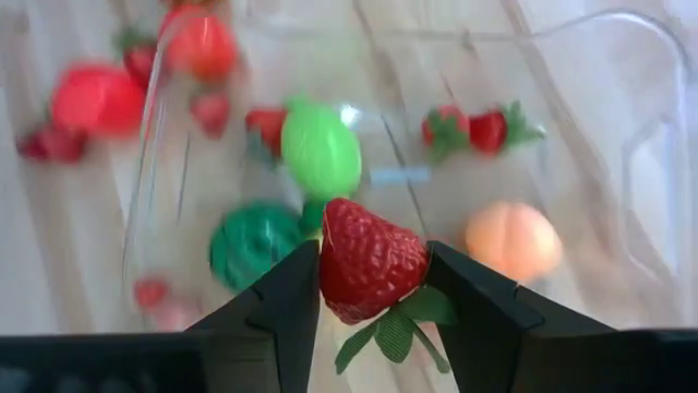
the green fruit side relative to gripper (left/right): left
sideways move to the red strawberry (cm; count right as positive): -0.4
fingertips → the green leafy cap (cm): 2.3
